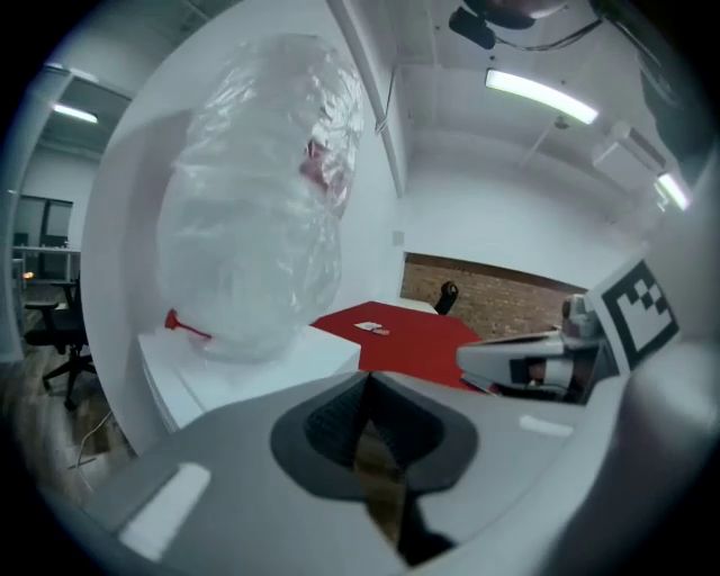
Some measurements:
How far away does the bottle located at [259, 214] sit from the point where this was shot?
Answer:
0.130 meters
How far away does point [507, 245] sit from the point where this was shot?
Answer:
1.736 meters
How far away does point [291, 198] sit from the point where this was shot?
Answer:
0.143 meters
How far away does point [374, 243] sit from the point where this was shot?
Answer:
1.327 meters
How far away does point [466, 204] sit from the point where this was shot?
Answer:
1.854 meters
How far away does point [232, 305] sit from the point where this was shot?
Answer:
0.140 meters
